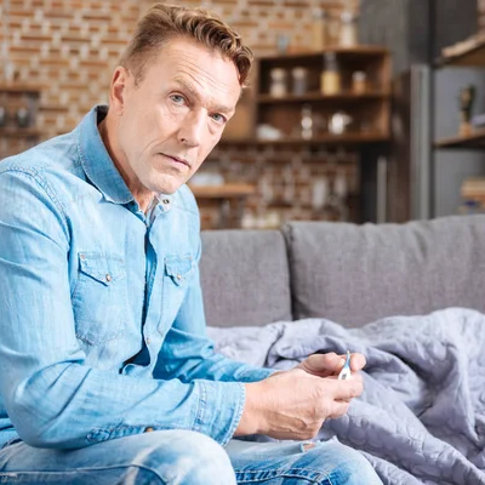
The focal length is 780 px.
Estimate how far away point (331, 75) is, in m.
6.172
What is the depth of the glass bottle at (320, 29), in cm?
645.3
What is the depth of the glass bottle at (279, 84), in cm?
627.0
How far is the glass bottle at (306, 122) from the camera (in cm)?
634.8
